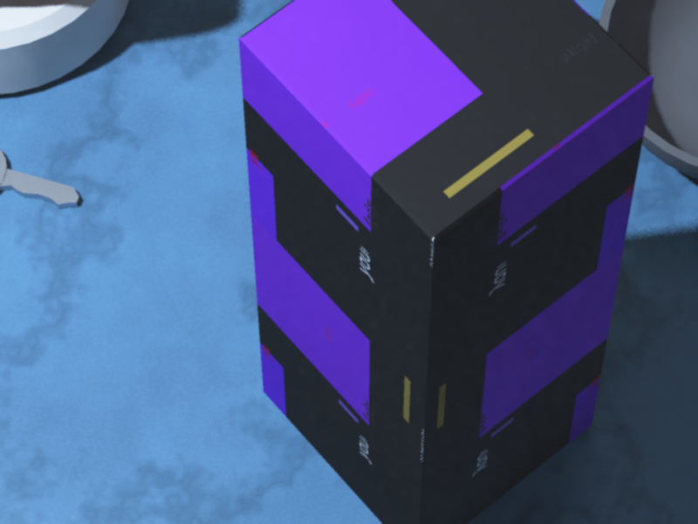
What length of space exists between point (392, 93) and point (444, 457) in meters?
0.145

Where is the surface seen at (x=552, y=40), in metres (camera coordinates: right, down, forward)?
(0.049, -0.054, 0.694)

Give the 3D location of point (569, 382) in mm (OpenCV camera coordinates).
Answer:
(64, 35, 825)

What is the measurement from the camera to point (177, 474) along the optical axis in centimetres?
86.6

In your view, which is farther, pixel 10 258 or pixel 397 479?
pixel 10 258

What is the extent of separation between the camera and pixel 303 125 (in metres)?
0.695

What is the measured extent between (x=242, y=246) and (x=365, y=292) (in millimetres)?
171

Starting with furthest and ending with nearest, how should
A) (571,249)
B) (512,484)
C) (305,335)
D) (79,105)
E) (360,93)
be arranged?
(79,105)
(512,484)
(305,335)
(571,249)
(360,93)

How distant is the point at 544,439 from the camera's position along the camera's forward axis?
849 millimetres

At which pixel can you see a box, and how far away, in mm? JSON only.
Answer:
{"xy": [437, 235], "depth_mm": 670}

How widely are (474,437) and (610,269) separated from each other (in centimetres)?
6.4

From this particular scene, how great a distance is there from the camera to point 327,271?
0.750m

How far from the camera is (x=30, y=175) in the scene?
2.998ft

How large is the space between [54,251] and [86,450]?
70 millimetres

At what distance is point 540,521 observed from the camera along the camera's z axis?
0.859 meters

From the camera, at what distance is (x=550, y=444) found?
85.7cm

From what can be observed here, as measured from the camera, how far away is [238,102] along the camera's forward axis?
0.926m

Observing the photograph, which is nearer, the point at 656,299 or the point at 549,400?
the point at 549,400
